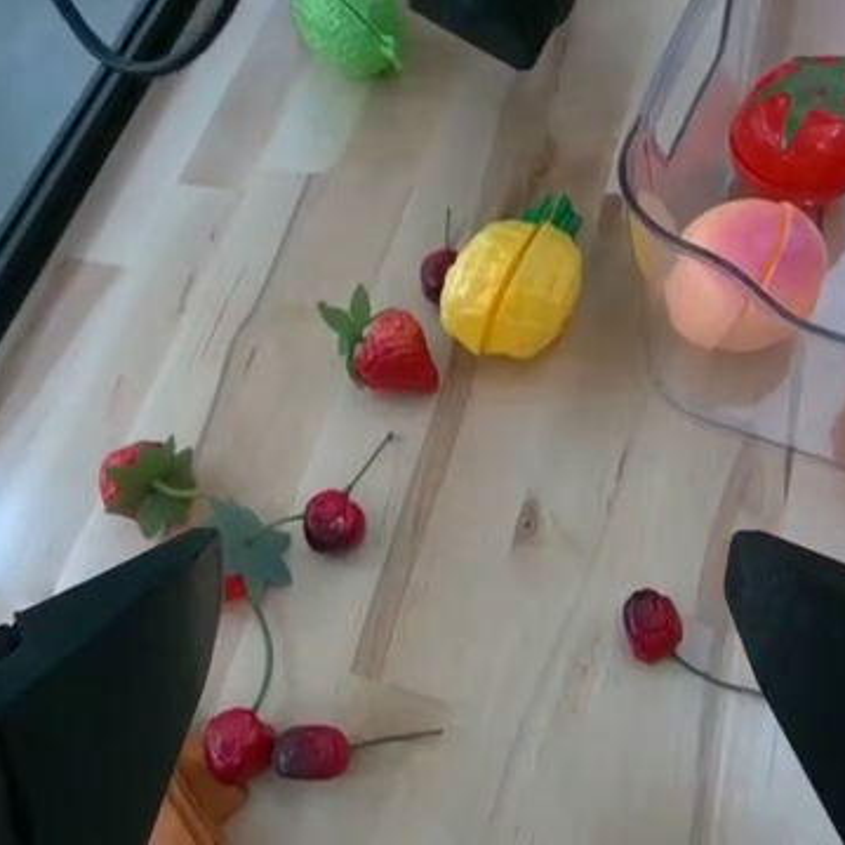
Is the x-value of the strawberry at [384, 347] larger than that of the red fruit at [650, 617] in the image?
No
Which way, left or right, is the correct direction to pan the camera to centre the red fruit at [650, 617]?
Right
